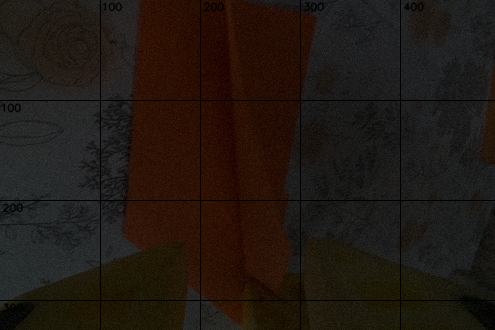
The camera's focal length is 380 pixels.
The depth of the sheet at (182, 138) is 6.3 inches.
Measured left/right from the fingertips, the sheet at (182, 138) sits 1.0 inches left.
